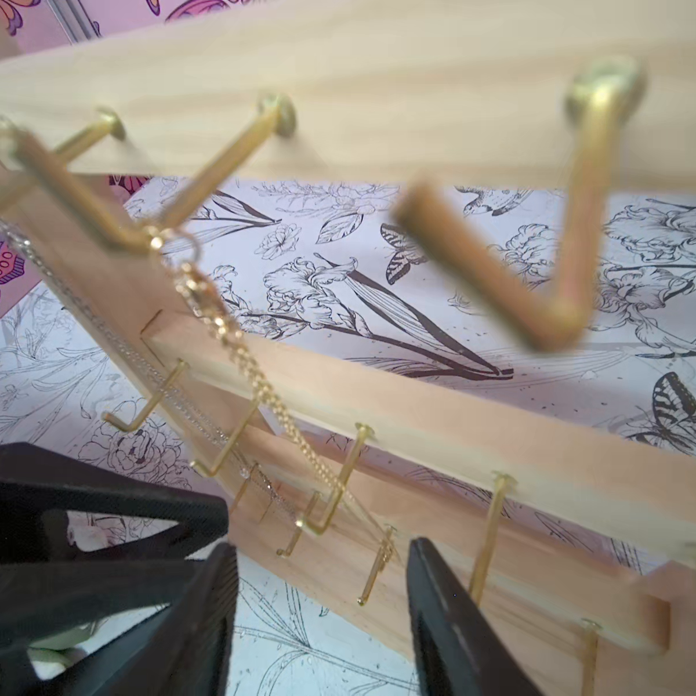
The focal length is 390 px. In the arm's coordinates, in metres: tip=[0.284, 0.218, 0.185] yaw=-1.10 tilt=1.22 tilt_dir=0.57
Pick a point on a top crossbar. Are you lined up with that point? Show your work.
Top crossbar: pixel (377, 91)
Where the gripper would land if it went straight down: (406, 656)
Error right in the picture: about 0.030 m (as if seen from straight overhead; perspective puts the point's pixel left of the landing spot)
Error up in the picture: about 0.041 m
Picture right, in the arm's axes = (cos(yaw), sin(yaw)) = (cos(-1.10), sin(-1.10)) = (0.454, -0.891)
Picture up, in the arm's axes = (-sin(yaw), cos(yaw)) = (0.891, 0.454)
Move = error right * picture right + error up * picture up = 0.030 * (0.454, -0.891) + 0.041 * (0.891, 0.454) = (0.050, -0.008) m
Goal = tip + move = (0.284, 0.218) + (0.050, -0.008) = (0.334, 0.210) m
Distance to move = sqrt(0.050^2 + (-0.008)^2) = 0.051 m
Lined up (within 0.02 m)? 0.051 >= 0.02, so no
